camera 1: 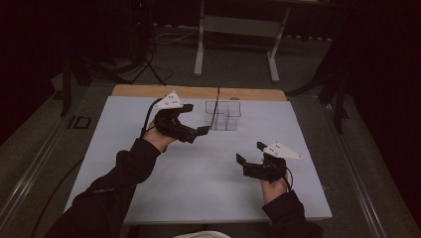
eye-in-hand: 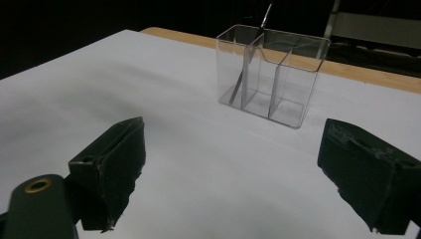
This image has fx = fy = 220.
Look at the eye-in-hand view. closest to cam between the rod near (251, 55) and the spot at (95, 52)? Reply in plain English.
The nearer to the camera, of the rod near (251, 55) and the spot at (95, 52), is the rod near (251, 55).

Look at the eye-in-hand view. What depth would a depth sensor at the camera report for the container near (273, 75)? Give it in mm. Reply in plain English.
The distance from the camera to the container near (273, 75) is 256 mm.

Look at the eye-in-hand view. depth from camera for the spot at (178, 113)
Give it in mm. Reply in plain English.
The spot at (178, 113) has a depth from the camera of 322 mm.

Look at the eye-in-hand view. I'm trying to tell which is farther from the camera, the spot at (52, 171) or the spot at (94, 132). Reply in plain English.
Comparing how far the spot at (52, 171) and the spot at (94, 132) are from the camera, the farther is the spot at (94, 132).

